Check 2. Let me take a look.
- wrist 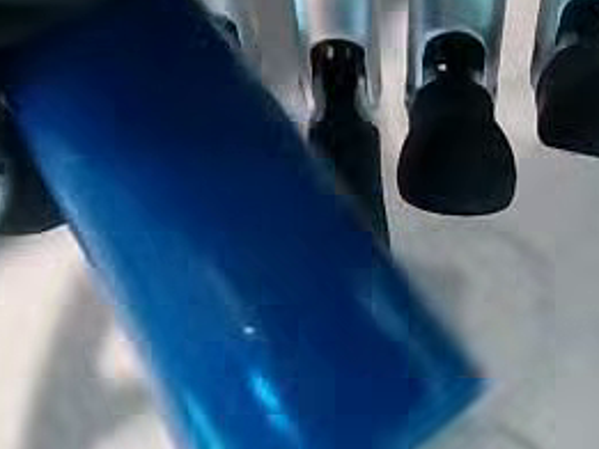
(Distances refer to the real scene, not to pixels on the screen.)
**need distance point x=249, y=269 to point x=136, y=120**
2.4 cm

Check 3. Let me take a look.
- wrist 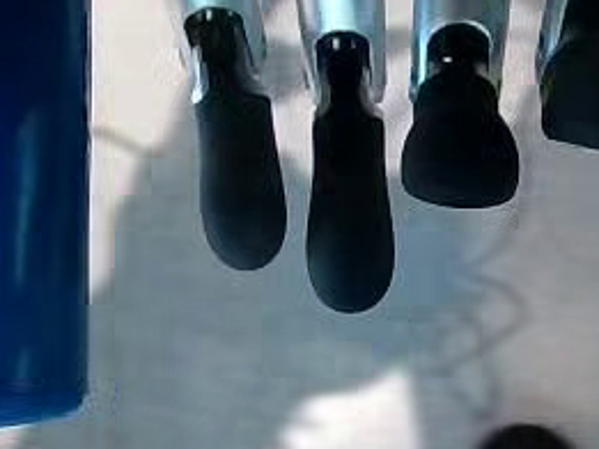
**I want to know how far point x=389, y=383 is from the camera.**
40.3 cm

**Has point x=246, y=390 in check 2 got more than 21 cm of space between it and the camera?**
No

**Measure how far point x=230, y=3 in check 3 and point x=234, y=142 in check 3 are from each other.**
3.0 cm

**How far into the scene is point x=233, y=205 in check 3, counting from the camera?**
12.5 cm

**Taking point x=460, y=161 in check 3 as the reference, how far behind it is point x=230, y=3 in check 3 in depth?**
2.5 cm

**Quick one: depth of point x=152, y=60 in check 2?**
10.0 cm

